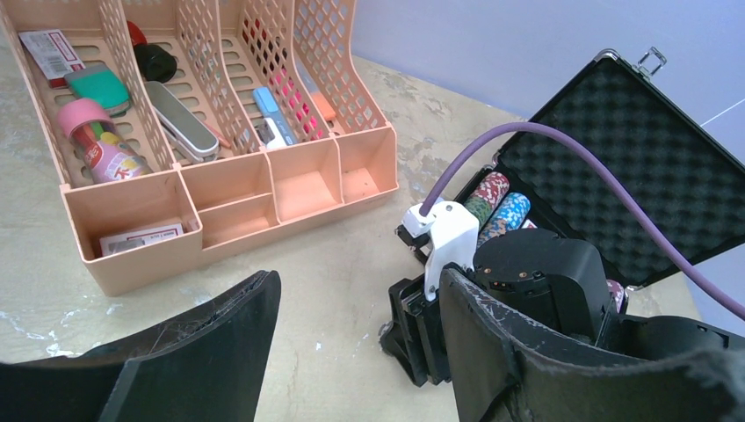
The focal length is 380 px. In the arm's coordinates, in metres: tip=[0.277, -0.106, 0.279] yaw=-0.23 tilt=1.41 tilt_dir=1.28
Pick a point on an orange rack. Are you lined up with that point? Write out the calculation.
Orange rack: at (132, 255)
Spot straight below the gripper: (260, 381)
Error right in the picture ≈ -0.121 m
Error up in the picture ≈ 0.071 m
Picture right, in the arm's axes = (cos(yaw), sin(yaw)) = (cos(-0.23), sin(-0.23)) = (0.974, -0.228)
Picture up, in the arm's axes = (-sin(yaw), cos(yaw)) = (0.228, 0.974)
Move = error right · picture right + error up · picture up = -0.121 · (0.974, -0.228) + 0.071 · (0.228, 0.974) = (-0.102, 0.097) m
Goal = tip + move = (0.277, -0.106) + (-0.102, 0.097) = (0.175, -0.009) m
Distance to move = √((-0.102)² + 0.097²) = 0.141 m
Lined up (within 0.02 m)? 0.141 ≥ 0.02, so no
